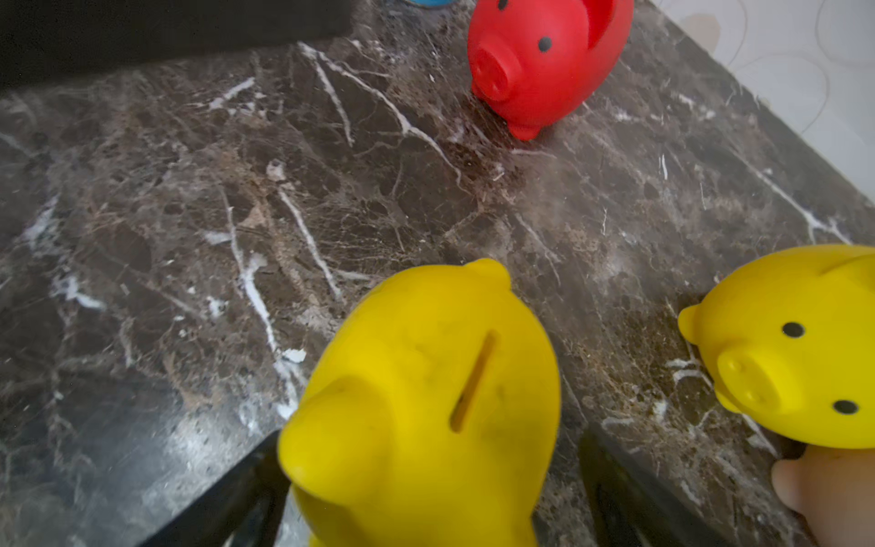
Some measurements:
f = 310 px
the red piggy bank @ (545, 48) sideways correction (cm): right 6
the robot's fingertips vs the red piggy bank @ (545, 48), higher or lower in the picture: lower
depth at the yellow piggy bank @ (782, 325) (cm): 16
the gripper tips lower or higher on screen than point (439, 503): higher
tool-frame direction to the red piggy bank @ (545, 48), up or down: up
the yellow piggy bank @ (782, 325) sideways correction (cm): right 18
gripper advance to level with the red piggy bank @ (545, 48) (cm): 16
